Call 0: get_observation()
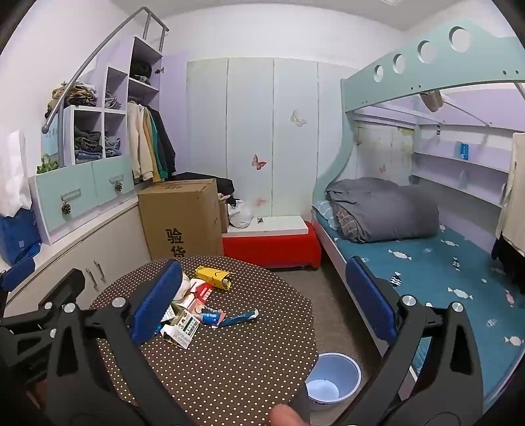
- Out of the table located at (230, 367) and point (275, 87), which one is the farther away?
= point (275, 87)
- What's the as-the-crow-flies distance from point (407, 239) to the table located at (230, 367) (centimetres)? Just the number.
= 145
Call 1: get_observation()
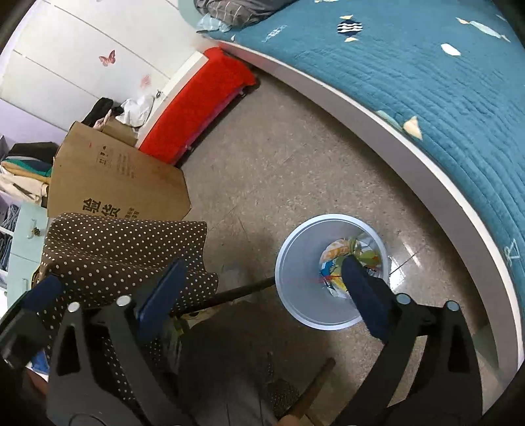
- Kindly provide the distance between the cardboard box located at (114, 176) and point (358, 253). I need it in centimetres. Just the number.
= 104
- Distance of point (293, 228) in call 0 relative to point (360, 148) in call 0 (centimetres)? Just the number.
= 99
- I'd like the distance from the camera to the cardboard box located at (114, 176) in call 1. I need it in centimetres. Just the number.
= 76
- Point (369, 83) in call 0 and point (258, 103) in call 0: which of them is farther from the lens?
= point (258, 103) in call 0
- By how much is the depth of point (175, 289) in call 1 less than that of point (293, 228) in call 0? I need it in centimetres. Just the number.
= 151
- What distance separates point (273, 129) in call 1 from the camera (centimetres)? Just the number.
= 94
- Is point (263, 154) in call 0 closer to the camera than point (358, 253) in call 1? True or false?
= false
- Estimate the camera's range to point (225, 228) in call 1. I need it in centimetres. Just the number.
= 94
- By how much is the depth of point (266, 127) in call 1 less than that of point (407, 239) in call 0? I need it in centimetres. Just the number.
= 22
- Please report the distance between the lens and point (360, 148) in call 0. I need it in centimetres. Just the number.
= 171
